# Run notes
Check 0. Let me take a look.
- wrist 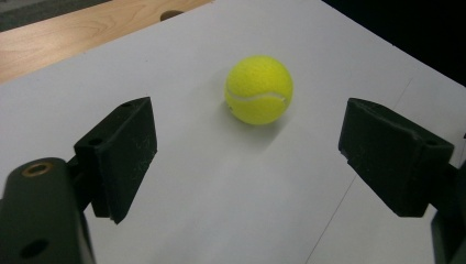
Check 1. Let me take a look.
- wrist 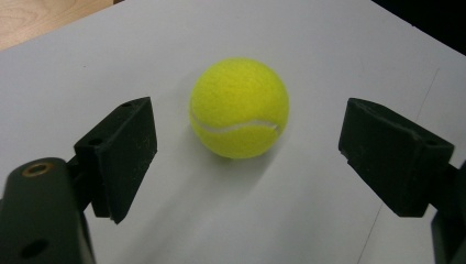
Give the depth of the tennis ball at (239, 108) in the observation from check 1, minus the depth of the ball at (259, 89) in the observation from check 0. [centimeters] -7.4 cm
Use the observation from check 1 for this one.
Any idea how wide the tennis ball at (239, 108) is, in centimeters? Approx. 6.1 cm
